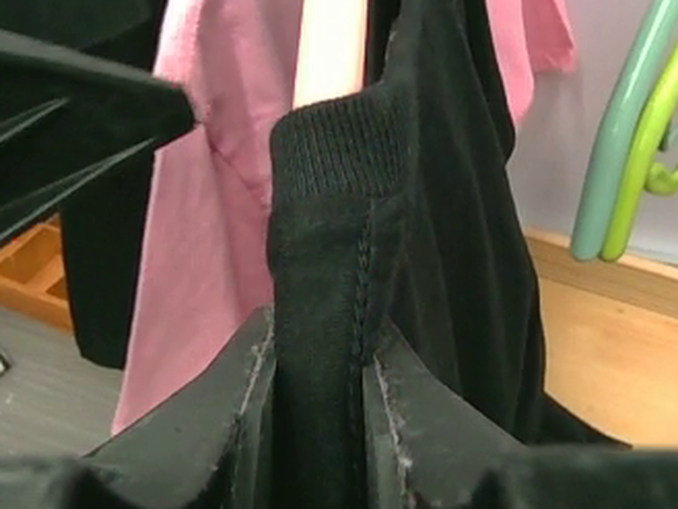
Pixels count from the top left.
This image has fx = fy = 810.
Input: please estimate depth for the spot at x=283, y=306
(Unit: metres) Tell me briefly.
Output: About 0.121 m from the camera.
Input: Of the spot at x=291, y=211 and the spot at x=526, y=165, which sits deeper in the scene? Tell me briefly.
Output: The more distant is the spot at x=526, y=165.
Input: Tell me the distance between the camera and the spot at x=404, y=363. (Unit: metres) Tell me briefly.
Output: Approximately 0.112 m.
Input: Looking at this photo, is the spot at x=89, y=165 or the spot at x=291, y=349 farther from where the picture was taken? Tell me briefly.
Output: My answer is the spot at x=89, y=165.
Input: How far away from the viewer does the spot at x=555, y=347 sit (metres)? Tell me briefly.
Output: It's about 0.733 m away.
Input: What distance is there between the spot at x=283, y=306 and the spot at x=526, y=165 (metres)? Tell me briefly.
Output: Roughly 0.752 m in a straight line.
